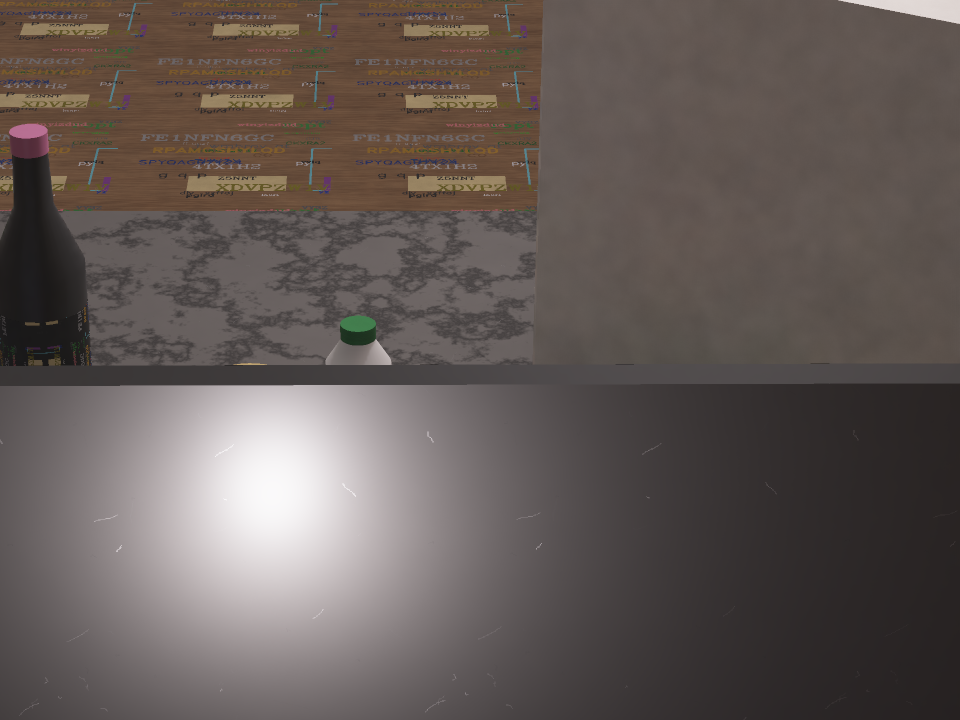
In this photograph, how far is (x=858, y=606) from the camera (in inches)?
47.96

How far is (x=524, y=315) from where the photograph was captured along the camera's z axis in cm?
235.7

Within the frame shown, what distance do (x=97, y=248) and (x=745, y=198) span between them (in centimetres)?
81.5

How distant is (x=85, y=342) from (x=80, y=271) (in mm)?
65

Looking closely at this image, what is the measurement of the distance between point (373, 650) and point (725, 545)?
181 mm

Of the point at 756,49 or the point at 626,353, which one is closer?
the point at 756,49

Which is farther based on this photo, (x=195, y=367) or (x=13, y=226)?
(x=13, y=226)

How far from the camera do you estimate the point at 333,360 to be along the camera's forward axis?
207.7 centimetres

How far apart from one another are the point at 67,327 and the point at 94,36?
3142mm

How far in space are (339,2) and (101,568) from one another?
415.8cm

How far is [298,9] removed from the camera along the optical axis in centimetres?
521.6

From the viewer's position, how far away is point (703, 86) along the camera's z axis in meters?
1.886

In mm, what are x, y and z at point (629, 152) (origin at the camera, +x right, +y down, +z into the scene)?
(117, -163, 1943)

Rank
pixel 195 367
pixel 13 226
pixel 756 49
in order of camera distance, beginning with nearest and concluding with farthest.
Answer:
pixel 195 367, pixel 756 49, pixel 13 226

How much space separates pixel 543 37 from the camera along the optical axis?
76.55 inches

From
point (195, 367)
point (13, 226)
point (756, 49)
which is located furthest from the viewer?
point (13, 226)

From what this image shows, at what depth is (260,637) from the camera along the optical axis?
1.214 m

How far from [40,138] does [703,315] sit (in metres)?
0.543

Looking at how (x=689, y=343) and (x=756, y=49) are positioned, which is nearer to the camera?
(x=756, y=49)

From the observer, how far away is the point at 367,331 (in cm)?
206.3

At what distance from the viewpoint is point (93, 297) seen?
2.375m

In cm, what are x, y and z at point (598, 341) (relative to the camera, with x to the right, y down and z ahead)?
(9.7, -1.5, 203.2)

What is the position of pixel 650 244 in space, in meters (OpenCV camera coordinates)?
(0.136, -0.092, 1.968)
